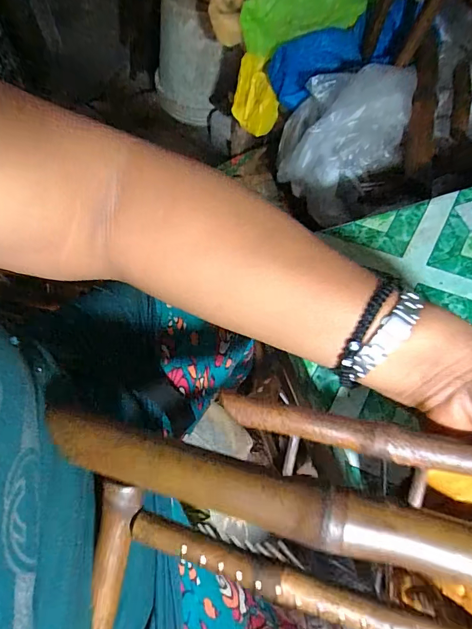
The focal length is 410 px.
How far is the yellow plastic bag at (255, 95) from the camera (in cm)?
76.9
